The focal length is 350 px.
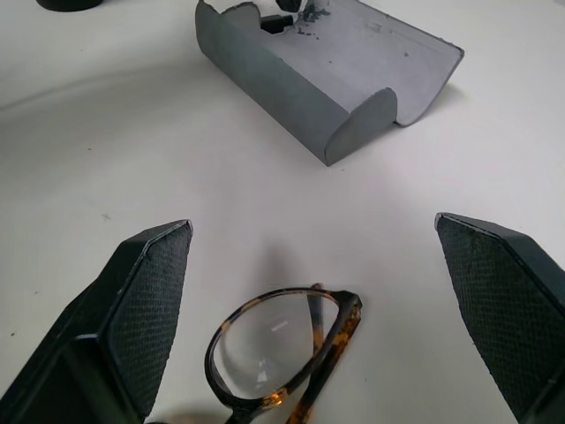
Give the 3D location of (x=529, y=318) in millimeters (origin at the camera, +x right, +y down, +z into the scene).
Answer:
(47, 20, 64)

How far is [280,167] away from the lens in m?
0.20

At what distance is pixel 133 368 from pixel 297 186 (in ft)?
0.45

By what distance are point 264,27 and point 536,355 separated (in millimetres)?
295

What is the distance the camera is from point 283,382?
0.12 metres

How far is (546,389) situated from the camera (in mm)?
61

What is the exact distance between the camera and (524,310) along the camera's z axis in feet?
0.21

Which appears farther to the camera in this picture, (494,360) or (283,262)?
(283,262)

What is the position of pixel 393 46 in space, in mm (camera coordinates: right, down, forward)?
(87, -125, 261)

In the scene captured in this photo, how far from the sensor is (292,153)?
0.21 meters

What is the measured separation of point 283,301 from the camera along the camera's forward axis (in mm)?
144

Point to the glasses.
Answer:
[288, 358]

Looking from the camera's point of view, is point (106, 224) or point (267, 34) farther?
point (267, 34)

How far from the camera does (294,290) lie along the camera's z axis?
0.473 feet

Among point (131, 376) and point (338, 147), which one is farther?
point (338, 147)

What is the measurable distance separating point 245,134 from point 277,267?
9.9 cm

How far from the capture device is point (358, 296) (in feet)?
0.47

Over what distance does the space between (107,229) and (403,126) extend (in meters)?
0.18
